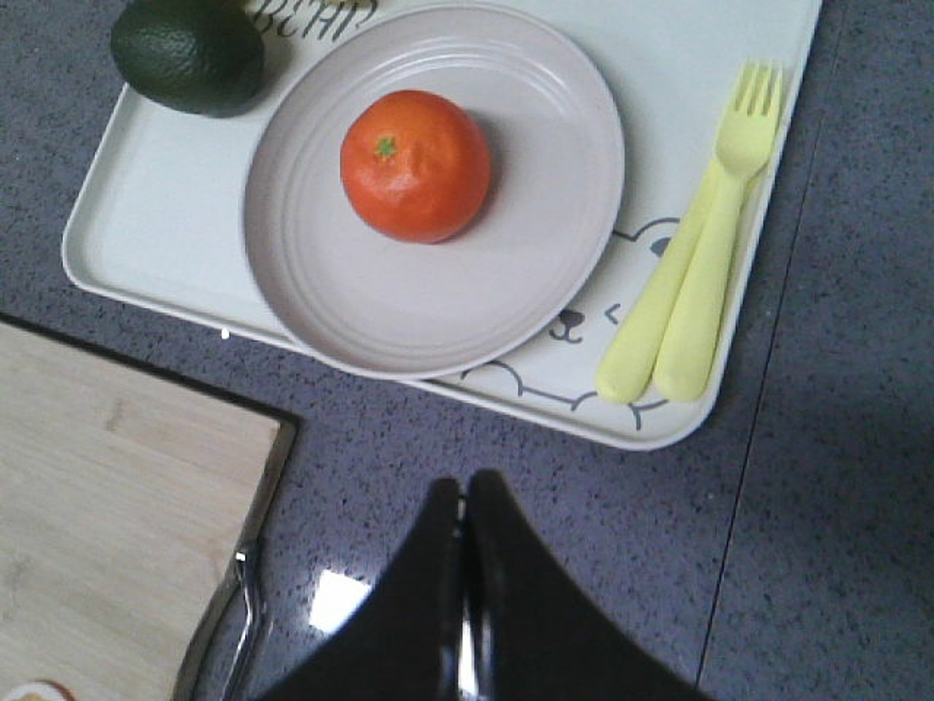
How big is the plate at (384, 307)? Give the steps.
Physical span ≈ 19.8 cm
Edge pixels: (273, 312), (596, 69)
Span in the image = √((596 − 273)² + (312 − 69)²) = 404 px
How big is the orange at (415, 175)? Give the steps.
Physical span ≈ 6.7 cm
Edge pixels: (415, 91), (415, 241)
Span in the image = 241 − 91 = 150 px
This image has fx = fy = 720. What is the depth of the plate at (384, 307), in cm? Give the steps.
Distance = focal length × physical span ÷ span in the image = 720 × 19.8 ÷ 404 = 35.3 cm
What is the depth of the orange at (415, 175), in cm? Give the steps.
Distance = focal length × physical span ÷ span in the image = 720 × 6.7 ÷ 150 = 32.2 cm
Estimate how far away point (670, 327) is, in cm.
31.6
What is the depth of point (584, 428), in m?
0.317
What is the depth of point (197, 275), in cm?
40.7
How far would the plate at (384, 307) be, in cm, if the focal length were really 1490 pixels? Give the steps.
Distance = focal length × physical span ÷ span in the image = 1490 × 19.8 ÷ 404 = 73.0 cm
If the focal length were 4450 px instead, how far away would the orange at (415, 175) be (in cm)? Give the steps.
Distance = focal length × physical span ÷ span in the image = 4450 × 6.7 ÷ 150 = 198.8 cm
